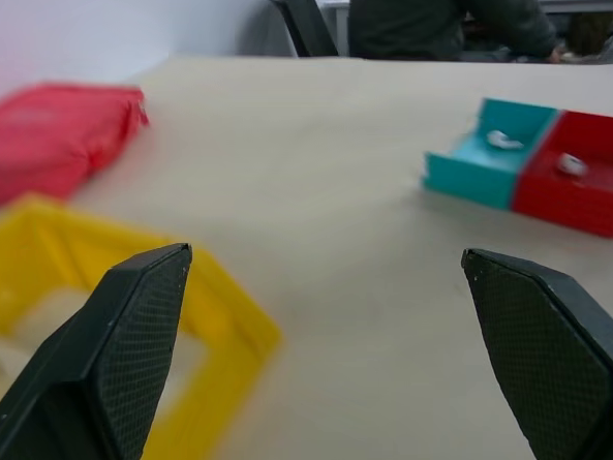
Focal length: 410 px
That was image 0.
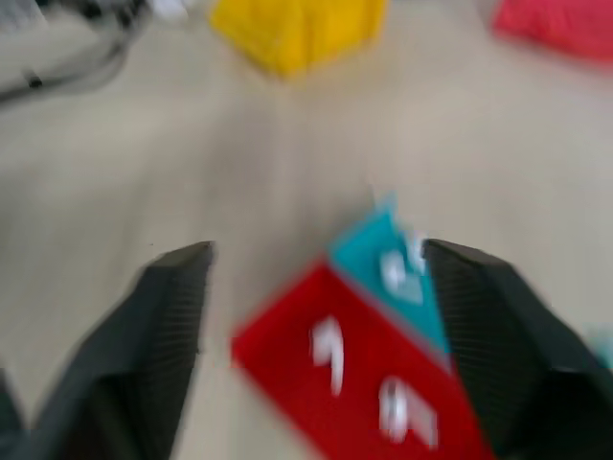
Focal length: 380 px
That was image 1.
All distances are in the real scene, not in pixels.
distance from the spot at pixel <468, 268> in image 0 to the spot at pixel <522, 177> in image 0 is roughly 26.6 cm
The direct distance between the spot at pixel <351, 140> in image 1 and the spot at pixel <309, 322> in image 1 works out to 18.0 cm.
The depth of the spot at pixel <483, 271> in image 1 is 7.5 cm.
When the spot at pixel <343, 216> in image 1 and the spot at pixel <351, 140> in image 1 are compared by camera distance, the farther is the spot at pixel <351, 140> in image 1.
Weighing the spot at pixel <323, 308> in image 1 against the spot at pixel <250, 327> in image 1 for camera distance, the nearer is the spot at pixel <250, 327> in image 1.
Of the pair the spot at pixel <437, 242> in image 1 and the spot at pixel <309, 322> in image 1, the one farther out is the spot at pixel <309, 322> in image 1.
